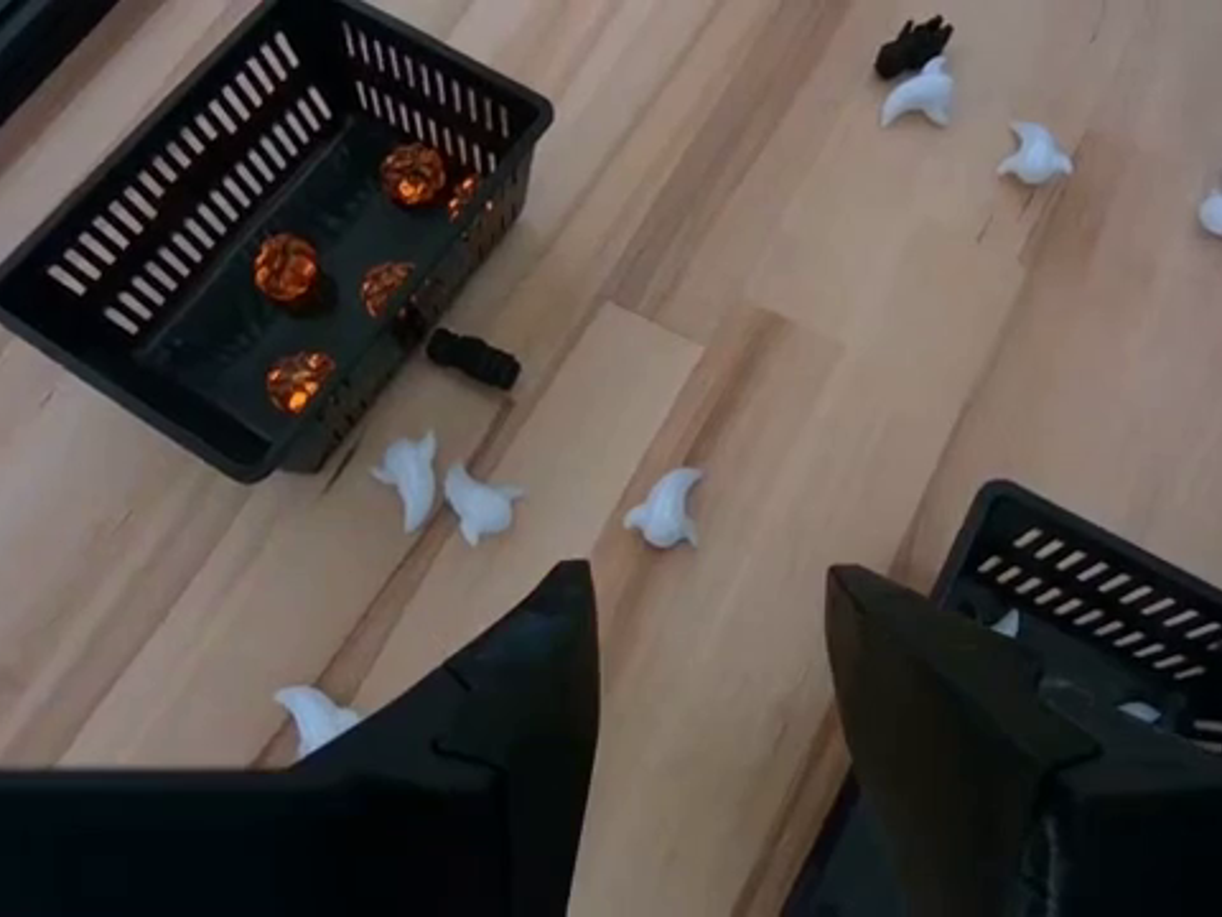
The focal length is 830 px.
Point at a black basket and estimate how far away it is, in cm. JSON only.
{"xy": [327, 85], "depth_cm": 31.2}
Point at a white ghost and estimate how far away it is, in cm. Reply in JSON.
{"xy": [660, 518], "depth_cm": 27.4}
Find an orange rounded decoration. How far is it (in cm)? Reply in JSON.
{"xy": [411, 169], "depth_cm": 31.3}
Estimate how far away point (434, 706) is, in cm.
6.7
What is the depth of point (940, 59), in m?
0.334
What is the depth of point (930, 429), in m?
0.294
